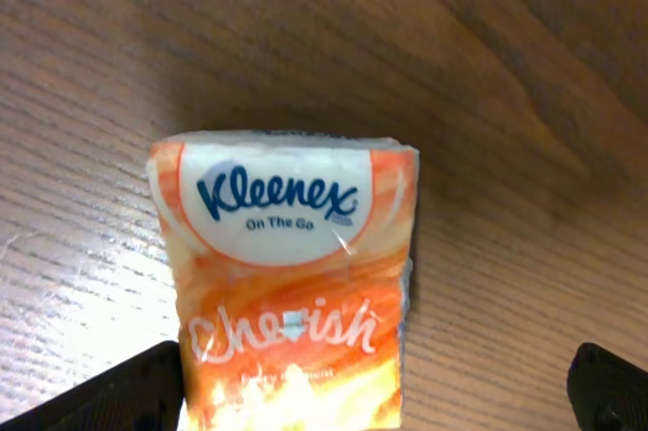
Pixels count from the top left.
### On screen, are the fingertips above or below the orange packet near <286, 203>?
In the photo, the fingertips are below the orange packet near <286, 203>.

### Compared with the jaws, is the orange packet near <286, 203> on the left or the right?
Confirmed: left.

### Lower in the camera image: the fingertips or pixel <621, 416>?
Pixel <621, 416> is lower in the camera image.

